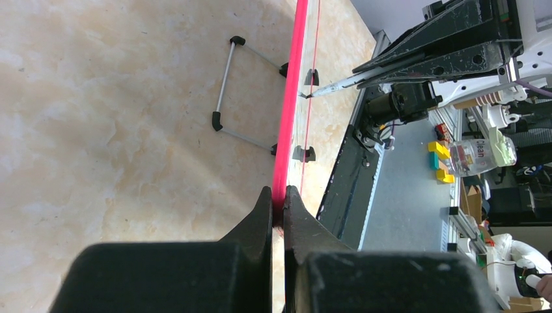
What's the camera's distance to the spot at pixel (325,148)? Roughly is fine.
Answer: roughly 53 cm
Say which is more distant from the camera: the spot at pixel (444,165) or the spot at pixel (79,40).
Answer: the spot at pixel (444,165)
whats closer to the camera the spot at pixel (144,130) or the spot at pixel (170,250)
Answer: the spot at pixel (170,250)
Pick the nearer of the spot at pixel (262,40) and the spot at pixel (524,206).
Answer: the spot at pixel (262,40)
